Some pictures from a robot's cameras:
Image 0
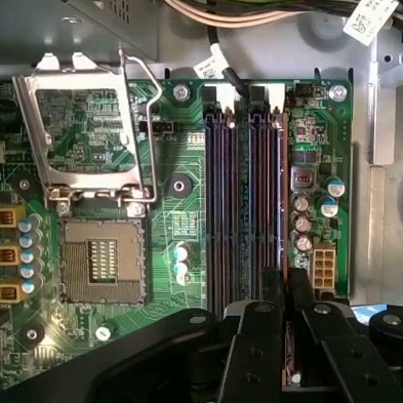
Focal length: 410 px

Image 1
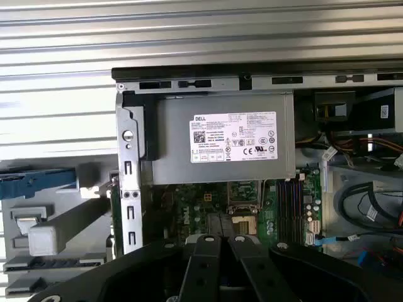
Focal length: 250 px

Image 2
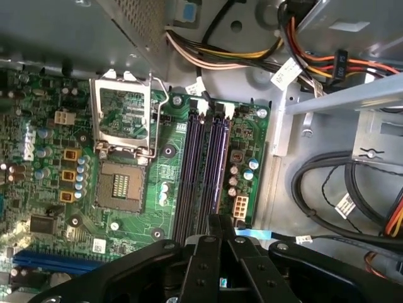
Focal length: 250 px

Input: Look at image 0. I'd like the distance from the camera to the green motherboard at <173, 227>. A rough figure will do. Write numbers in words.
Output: nineteen centimetres
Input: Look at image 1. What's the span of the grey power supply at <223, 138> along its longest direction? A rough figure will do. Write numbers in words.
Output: twelve centimetres
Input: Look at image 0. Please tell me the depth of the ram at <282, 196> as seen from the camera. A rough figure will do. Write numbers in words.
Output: eighteen centimetres
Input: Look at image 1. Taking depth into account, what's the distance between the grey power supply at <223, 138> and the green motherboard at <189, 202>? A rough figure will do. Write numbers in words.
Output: seventeen centimetres
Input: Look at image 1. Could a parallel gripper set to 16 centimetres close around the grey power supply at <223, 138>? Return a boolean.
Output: true
